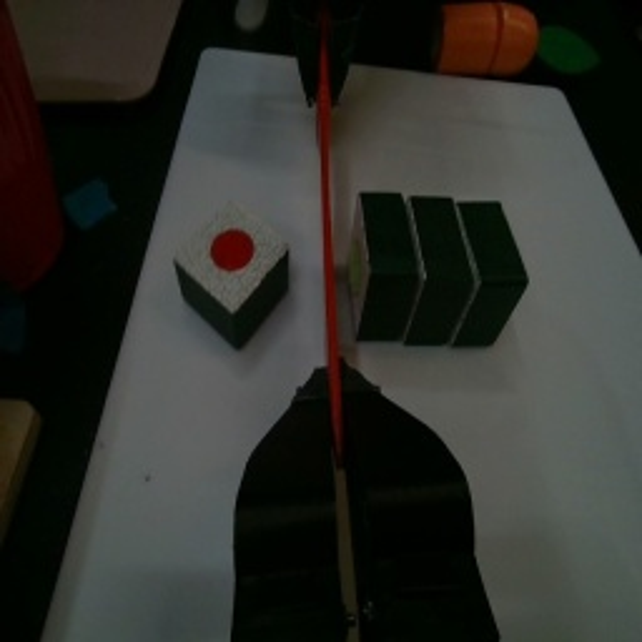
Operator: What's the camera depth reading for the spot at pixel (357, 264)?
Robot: 167mm.
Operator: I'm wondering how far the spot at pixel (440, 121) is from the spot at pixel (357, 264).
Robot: 132mm.
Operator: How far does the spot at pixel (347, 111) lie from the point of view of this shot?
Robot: 248mm.
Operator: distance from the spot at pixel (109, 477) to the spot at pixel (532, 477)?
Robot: 160mm.
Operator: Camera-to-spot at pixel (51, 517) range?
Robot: 132mm.
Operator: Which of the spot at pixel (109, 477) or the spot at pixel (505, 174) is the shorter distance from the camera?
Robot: The spot at pixel (109, 477).
